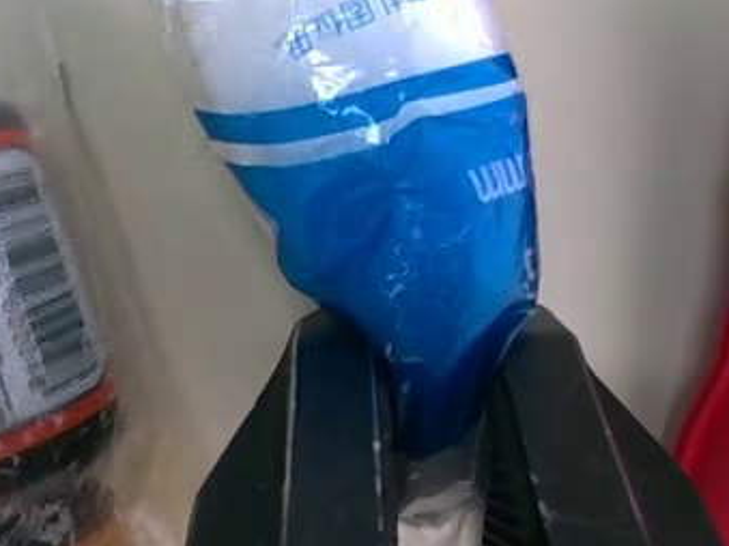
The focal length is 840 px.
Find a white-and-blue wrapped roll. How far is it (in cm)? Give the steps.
Pixel: (342, 13)
Opposite edges: (201, 128), (493, 14)
Span in the image = sqrt((493 - 201)^2 + (128 - 14)^2) = 313 px
Actual span ≈ 3.0 cm
Distance = focal length * actual span / span in the image = 840 * 3.0 / 313 = 8.1 cm
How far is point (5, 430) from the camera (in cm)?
8.5
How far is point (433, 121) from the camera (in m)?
0.075
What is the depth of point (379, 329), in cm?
7.7
